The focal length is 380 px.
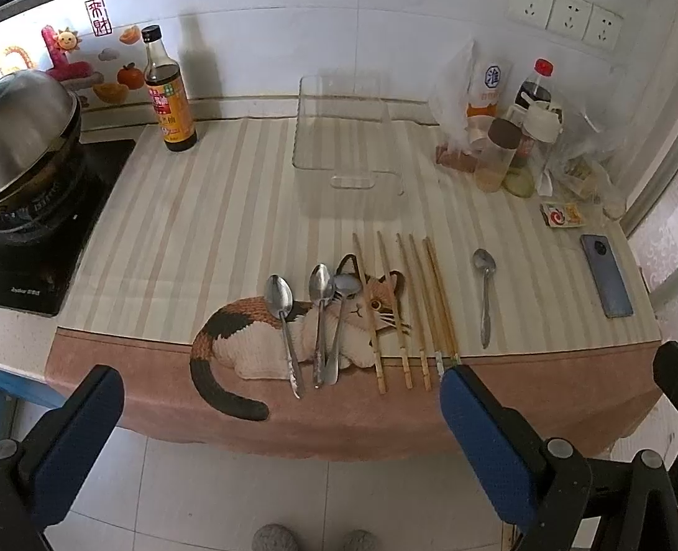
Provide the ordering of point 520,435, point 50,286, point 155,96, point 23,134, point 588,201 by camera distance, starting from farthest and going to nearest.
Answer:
point 588,201
point 155,96
point 50,286
point 23,134
point 520,435

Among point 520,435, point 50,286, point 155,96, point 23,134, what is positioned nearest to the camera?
point 520,435

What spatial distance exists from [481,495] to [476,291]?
924mm

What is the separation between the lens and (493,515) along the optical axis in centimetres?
100.9

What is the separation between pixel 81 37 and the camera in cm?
47.9

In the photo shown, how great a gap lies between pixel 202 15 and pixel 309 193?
36.5 cm

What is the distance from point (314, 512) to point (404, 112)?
42.71 inches

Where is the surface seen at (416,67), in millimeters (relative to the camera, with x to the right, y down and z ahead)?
(150, -366, 601)

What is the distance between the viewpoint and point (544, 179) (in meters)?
0.610

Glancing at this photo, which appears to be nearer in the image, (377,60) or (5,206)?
(5,206)

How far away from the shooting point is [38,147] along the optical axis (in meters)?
0.401

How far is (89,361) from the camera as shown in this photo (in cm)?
41.0

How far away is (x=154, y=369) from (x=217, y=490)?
2.659 ft

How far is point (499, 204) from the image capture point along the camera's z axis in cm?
60.5

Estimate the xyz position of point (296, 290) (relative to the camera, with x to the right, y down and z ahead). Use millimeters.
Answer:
(-55, 19, 496)

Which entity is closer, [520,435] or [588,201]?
[520,435]

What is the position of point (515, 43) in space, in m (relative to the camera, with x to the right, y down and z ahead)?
(0.332, -0.399, 0.534)

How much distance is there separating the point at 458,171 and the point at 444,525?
1.033 m

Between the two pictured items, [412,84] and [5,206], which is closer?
[5,206]

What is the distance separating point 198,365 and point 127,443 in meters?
0.918

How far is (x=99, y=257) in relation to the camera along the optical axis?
49.3cm

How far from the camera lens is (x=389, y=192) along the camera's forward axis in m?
0.507

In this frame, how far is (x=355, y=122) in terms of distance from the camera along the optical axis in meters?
0.687
